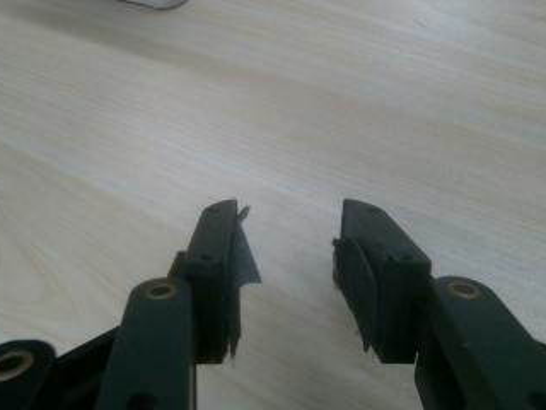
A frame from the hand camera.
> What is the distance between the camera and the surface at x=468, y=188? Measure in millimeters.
134 millimeters
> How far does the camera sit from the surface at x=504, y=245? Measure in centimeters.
12.5 centimeters
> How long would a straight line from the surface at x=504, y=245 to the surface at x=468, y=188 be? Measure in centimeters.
2.2 centimeters
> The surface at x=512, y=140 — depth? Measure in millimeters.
138 millimeters
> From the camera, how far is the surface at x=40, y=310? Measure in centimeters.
13.9 centimeters
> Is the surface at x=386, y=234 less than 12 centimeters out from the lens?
yes
